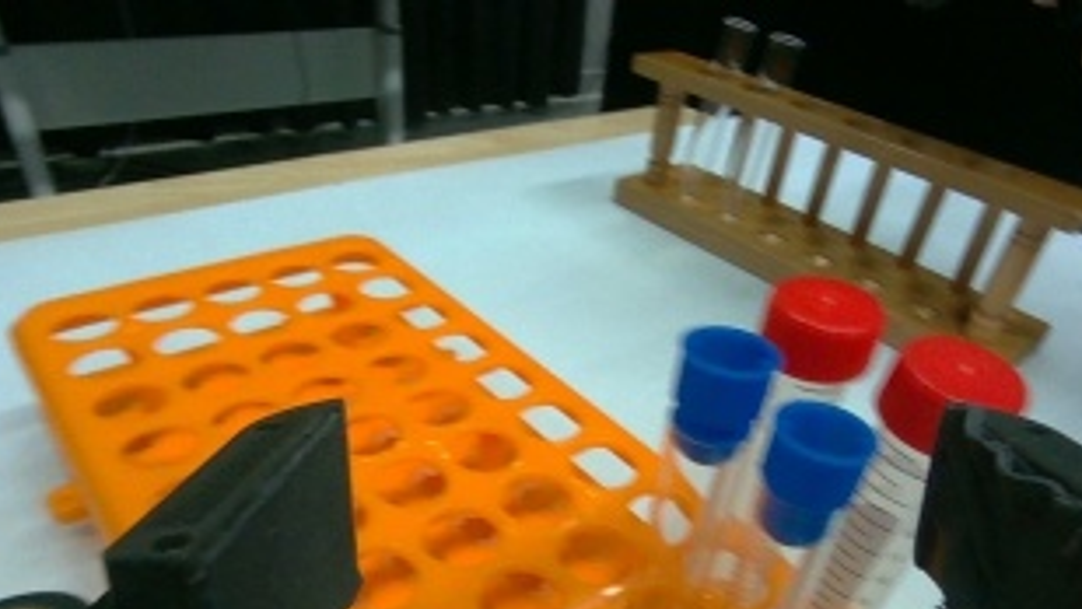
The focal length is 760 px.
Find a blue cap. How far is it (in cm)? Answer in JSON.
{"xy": [821, 446], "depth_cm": 11.5}
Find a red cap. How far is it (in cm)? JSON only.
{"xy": [947, 372], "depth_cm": 11.9}
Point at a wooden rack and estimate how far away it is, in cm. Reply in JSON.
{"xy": [775, 236], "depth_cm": 42.2}
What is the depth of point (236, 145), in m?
2.06
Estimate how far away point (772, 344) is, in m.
0.12
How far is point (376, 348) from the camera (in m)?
0.23
